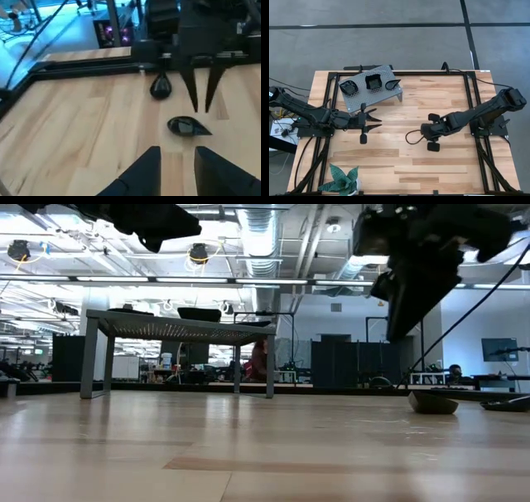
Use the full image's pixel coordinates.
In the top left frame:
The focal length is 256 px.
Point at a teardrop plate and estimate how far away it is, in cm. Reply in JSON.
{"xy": [187, 125], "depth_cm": 45.2}
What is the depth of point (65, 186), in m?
0.388
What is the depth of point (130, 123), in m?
0.499
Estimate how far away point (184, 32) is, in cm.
27.6
